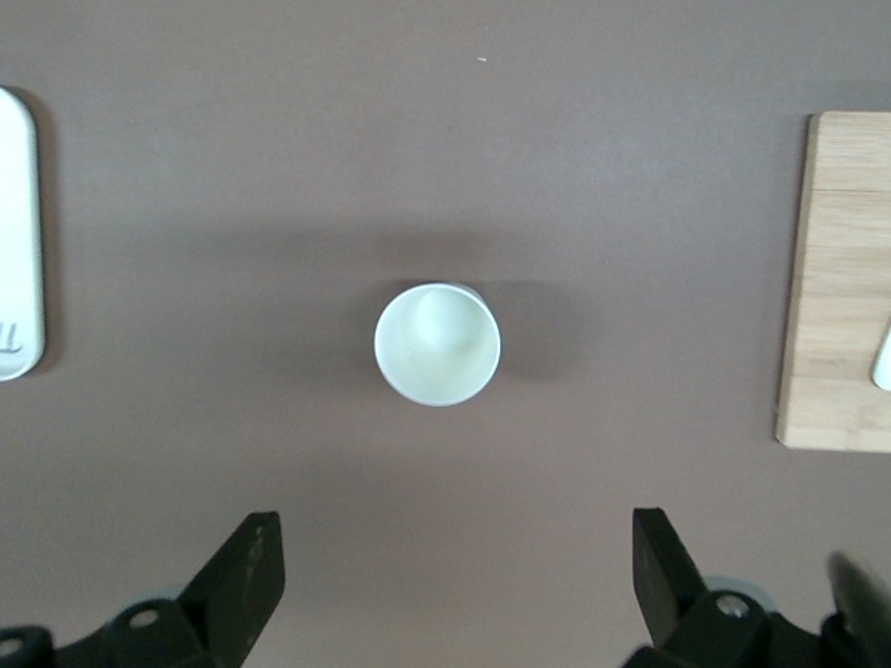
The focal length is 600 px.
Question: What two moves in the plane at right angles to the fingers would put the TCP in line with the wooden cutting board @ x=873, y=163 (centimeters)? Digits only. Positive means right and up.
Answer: [26.8, 12.4]

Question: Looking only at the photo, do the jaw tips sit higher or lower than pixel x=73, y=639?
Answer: higher

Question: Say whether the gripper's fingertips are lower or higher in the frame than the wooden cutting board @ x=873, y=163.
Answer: lower

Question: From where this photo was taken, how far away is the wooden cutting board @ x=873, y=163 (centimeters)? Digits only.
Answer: 39.9

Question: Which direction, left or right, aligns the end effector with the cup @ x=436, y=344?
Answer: left

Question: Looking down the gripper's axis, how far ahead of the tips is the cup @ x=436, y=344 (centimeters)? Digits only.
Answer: 27.9

